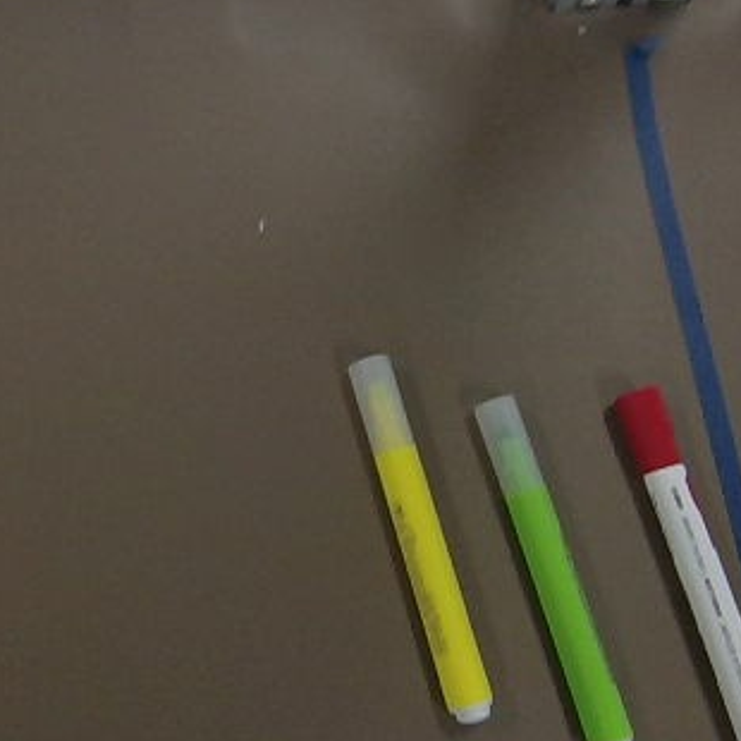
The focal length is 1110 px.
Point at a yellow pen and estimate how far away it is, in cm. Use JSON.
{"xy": [405, 488], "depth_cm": 40.3}
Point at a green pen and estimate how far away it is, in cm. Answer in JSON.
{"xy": [591, 684], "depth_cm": 40.0}
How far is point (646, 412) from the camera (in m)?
0.421
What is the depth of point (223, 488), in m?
0.395
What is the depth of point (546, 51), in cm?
44.0
